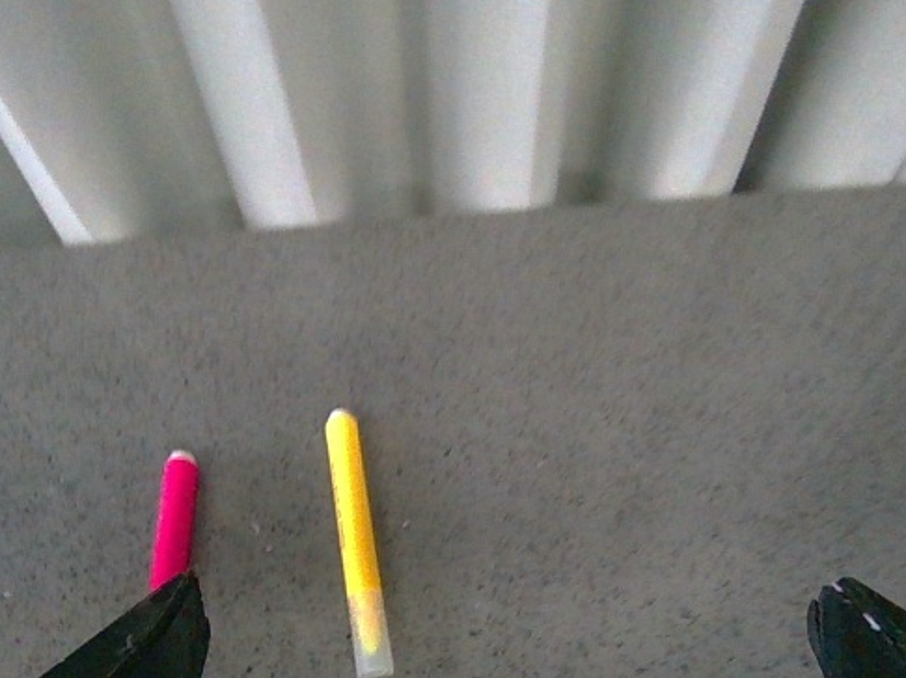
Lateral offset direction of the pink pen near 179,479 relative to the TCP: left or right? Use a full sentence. In this image, the pink pen near 179,479 sits on the gripper's left.
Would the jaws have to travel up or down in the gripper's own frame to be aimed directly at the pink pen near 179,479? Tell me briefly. Move the gripper down.
